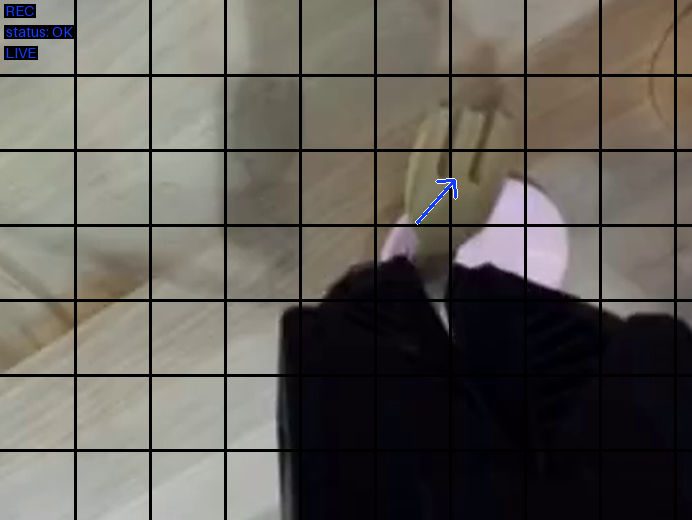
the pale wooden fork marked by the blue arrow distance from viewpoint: 7 in
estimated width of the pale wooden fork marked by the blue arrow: 1 in
